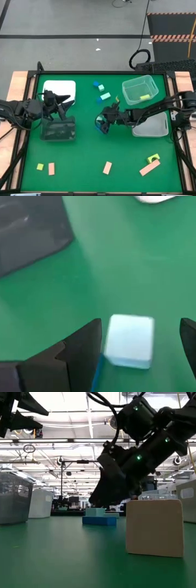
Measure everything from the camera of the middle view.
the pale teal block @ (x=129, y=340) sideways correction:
6 mm left
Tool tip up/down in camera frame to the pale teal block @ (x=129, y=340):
Down
